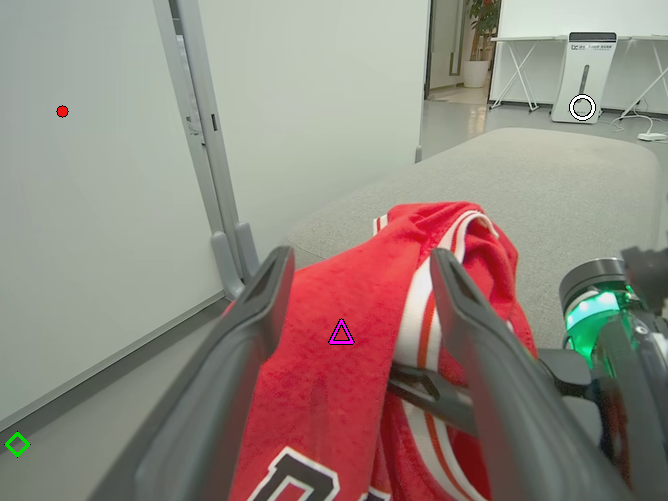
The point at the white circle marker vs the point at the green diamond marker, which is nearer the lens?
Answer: The point at the green diamond marker.
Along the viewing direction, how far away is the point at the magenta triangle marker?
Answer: Around 4.7 inches.
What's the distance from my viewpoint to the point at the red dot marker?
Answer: Around 21.0 inches.
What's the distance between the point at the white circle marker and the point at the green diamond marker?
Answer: Around 153.0 inches.
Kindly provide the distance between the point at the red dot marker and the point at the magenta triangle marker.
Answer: Around 25.5 inches.
